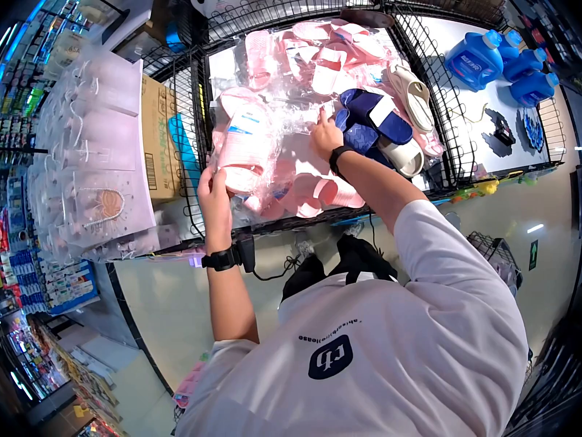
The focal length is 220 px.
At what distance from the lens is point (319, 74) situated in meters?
0.59

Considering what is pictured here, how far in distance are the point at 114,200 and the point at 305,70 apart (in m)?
0.65

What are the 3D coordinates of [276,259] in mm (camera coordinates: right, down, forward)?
(-97, 281, 1529)

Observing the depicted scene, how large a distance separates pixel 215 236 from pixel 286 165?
0.41 metres

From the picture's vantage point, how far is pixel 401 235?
0.30 m

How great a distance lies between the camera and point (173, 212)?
81.4cm

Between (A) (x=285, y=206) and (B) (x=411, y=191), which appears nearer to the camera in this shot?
(B) (x=411, y=191)

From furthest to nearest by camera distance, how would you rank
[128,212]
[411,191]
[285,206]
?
[285,206] > [128,212] > [411,191]

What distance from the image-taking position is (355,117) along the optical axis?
579 millimetres

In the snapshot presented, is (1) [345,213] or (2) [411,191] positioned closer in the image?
(2) [411,191]

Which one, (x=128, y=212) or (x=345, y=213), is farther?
(x=345, y=213)

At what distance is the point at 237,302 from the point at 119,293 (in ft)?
8.49

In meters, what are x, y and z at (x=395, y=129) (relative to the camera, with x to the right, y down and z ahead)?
(0.288, -0.245, 0.533)

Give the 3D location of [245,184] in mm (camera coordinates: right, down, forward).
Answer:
(-81, -61, 394)

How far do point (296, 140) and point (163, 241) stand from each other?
59.1 centimetres

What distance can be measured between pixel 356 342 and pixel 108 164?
0.64m

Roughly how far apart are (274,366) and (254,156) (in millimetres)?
347

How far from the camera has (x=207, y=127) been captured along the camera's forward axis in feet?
2.48

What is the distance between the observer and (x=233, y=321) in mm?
383

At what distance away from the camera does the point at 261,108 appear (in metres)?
0.47

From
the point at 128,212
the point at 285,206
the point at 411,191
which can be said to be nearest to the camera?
the point at 411,191

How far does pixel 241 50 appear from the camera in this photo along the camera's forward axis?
67.2 cm

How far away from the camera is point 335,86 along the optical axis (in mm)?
599
